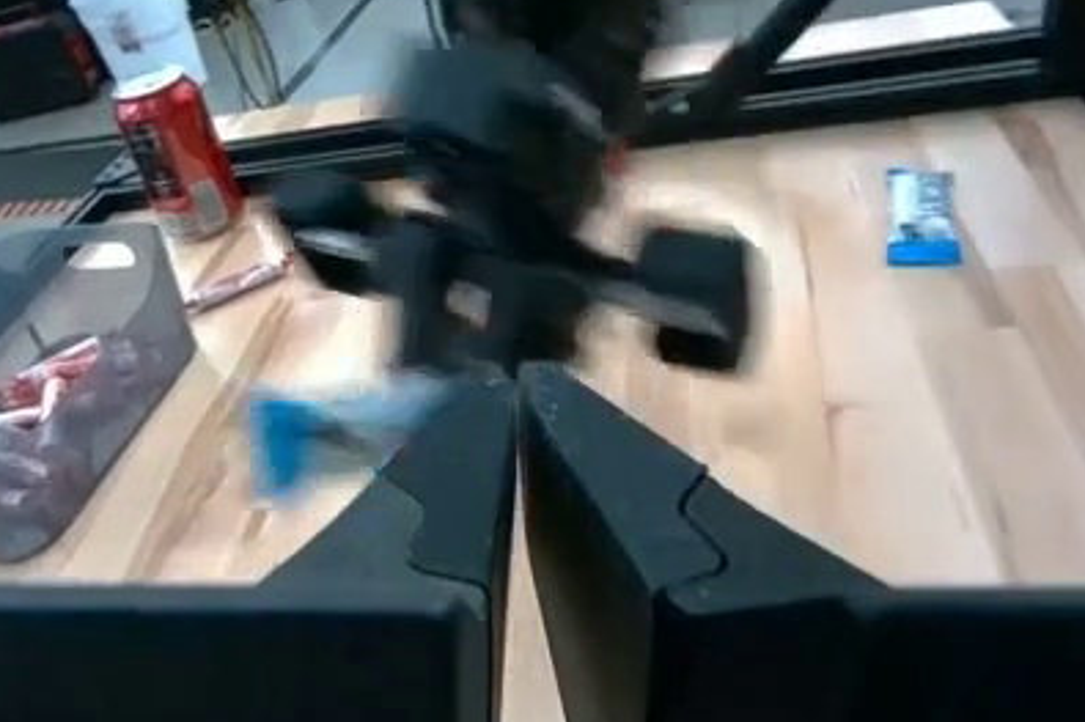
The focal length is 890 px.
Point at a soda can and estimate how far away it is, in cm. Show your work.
Location: (179, 155)
Opposite edges: (145, 74), (211, 234)
Size in the image = sqrt((211 - 145)^2 + (234 - 74)^2) = 173 px
Physical size: about 12.7 cm
Distance = focal length * physical size / size in the image = 890 * 12.7 / 173 = 65.3 cm
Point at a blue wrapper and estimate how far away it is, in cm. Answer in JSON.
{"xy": [924, 226], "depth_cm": 47.1}
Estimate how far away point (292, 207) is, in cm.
34.8
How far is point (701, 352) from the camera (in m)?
0.307
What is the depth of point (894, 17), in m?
0.714
